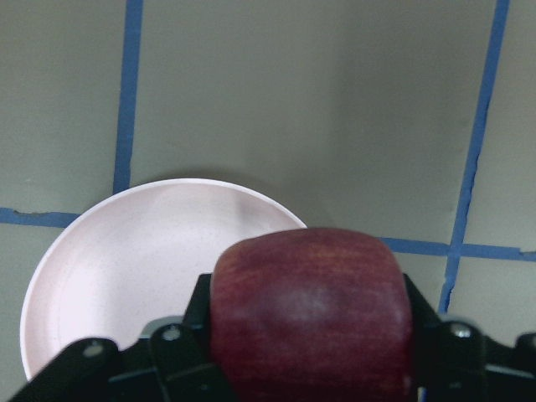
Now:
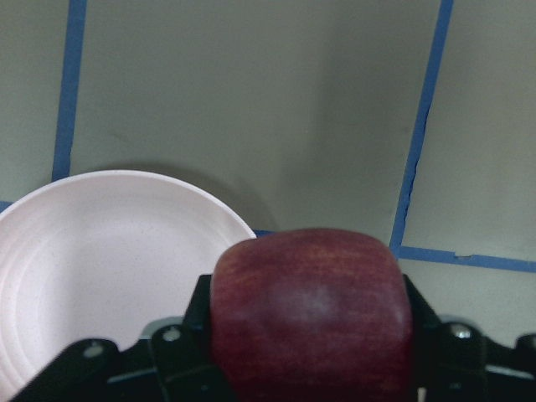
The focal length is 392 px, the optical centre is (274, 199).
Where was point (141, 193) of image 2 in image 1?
[201, 199]
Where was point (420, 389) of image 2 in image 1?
moved
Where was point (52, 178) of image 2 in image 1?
[113, 189]
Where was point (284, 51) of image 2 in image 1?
[335, 49]
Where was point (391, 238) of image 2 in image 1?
[452, 235]
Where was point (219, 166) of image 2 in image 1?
[273, 169]
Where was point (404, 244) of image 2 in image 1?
[466, 241]
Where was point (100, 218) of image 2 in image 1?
[160, 226]
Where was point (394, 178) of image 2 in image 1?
[453, 174]
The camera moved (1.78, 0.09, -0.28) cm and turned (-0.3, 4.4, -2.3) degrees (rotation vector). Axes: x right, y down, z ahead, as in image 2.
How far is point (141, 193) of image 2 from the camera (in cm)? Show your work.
Match in image 1: (201, 199)
Lens distortion: small
Corrected for the turn = (201, 199) rotated by (0.3, -4.4, 2.3) degrees = (169, 193)
Shift in x = 169 - 141 = 28 px
Pixels from centre = 169 - 274 = -105 px
Depth = (focal length · move right - pixels from centre · move ahead) / shift = (392 · 1.78 - (-105) · (-0.28)) / 28 = (697.76 - 29.4) / 28 = 668.36 / 28 = 23.9 cm
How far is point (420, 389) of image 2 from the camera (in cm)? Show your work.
Match in image 1: it moved, so can't triangulate
Depth ≈ 12.1 cm
